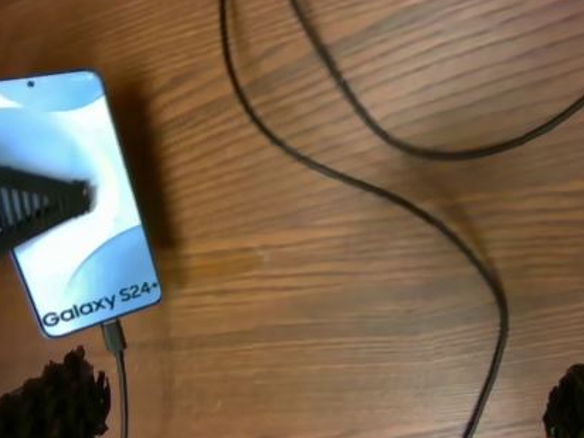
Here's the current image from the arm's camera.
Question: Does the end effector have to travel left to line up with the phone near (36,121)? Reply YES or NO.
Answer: YES.

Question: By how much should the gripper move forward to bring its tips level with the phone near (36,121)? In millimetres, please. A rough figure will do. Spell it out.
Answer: One hundred ninety millimetres.

